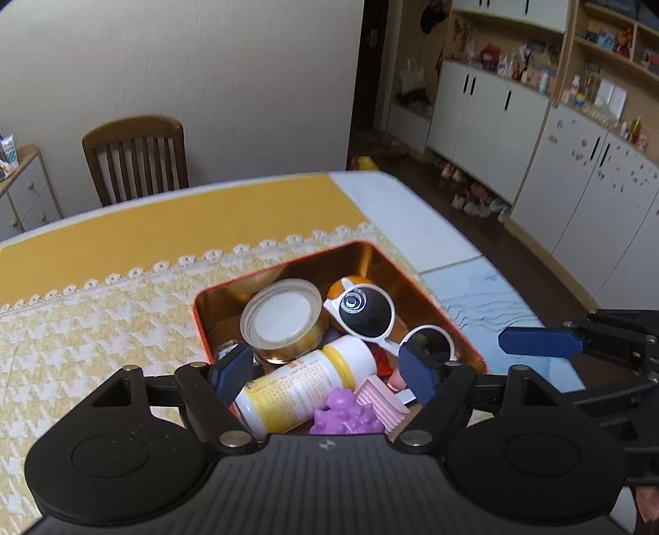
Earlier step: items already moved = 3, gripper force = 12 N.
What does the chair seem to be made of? Brown wood
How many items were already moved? 3 items were already moved.
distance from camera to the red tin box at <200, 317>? 25 cm.
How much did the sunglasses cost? I can't tell the price of the sunglasses from a photo.
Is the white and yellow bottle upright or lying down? The bottle is lying down at a slant.
